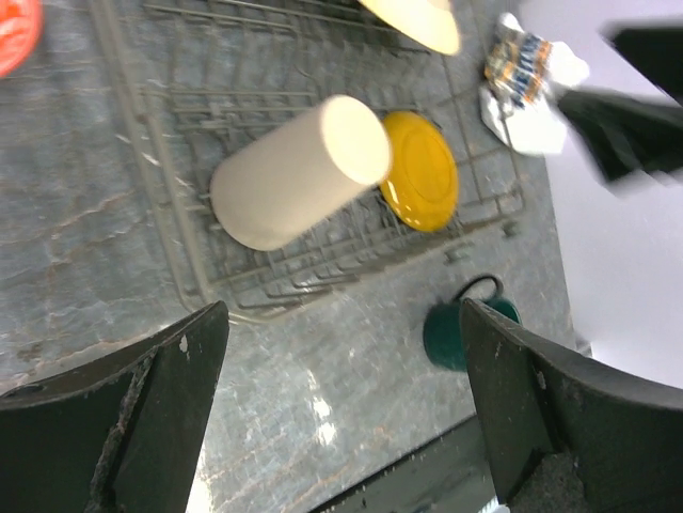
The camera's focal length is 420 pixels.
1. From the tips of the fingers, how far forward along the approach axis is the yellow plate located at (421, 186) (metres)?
roughly 0.294 metres
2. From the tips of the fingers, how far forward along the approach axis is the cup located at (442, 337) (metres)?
roughly 0.156 metres
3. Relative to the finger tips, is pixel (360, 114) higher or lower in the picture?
higher
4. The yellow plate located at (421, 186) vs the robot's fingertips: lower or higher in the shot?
higher
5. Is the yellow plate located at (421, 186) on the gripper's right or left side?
right
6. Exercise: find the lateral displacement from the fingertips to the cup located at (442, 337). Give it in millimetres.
right by 111 millimetres
